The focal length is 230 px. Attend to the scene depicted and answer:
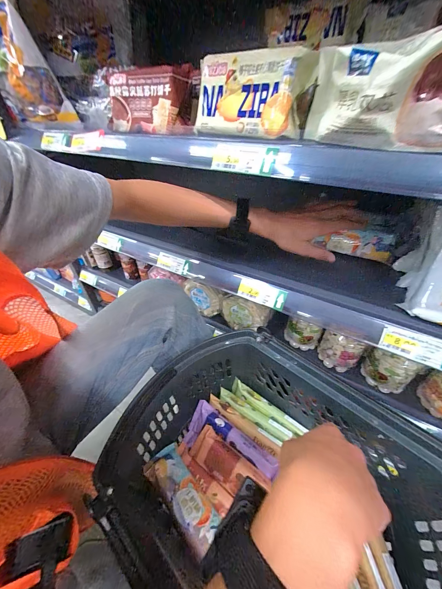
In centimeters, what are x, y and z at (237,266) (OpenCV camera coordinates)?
(3.4, -5.8, 48.3)

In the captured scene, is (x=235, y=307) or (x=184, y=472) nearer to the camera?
(x=184, y=472)

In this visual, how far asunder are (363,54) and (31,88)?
63.6 centimetres

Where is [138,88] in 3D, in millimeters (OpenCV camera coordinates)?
(-138, -344, 386)

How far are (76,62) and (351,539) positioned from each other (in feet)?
2.996

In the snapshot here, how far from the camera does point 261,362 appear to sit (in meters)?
0.505

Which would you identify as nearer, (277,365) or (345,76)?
(345,76)

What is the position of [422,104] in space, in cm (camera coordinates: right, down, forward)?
(19.8, -18.6, 22.6)

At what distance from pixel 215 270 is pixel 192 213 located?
137 millimetres

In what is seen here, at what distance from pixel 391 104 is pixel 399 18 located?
372 mm

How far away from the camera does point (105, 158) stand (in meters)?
0.453

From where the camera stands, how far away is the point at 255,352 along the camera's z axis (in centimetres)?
49.9

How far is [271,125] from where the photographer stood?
1.046 feet

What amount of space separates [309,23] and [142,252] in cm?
55.9

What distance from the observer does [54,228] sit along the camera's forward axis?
278 millimetres

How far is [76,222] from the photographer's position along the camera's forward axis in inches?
11.79

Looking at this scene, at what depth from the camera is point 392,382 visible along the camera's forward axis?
1.483 ft

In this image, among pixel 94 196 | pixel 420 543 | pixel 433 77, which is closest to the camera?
pixel 433 77

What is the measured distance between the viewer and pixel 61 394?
0.382 metres

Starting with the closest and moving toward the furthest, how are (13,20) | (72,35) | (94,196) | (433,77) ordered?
(433,77) → (94,196) → (13,20) → (72,35)

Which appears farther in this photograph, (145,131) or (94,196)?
(145,131)

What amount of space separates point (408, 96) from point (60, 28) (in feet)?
2.431

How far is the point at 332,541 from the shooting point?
0.129 metres
